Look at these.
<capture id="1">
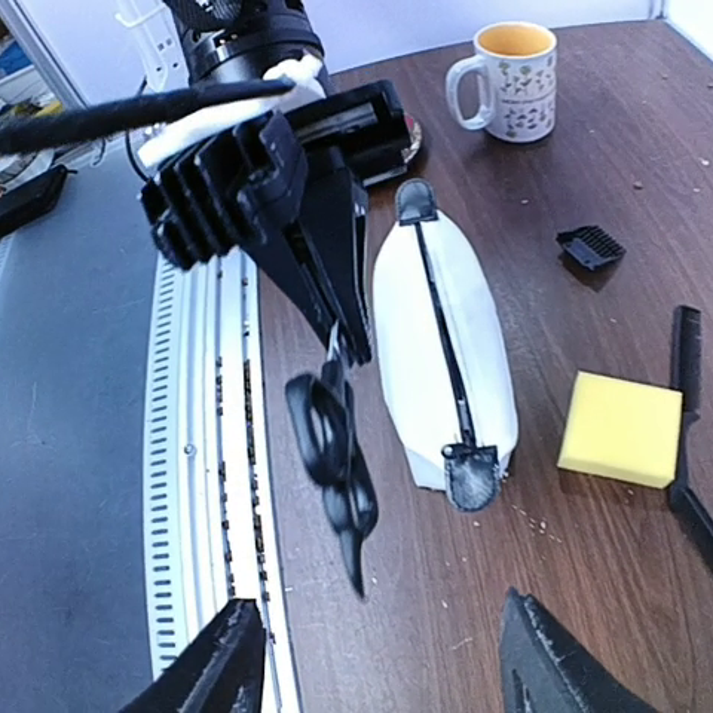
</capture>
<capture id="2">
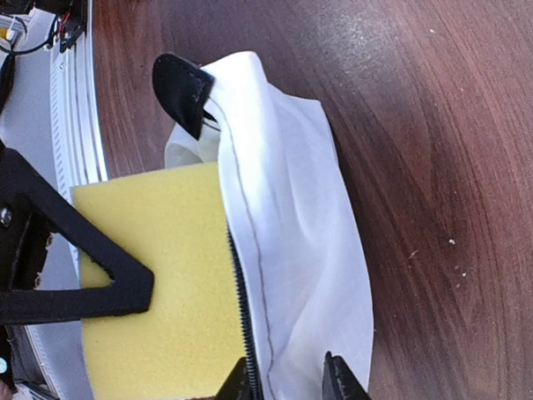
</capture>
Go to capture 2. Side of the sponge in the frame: left.
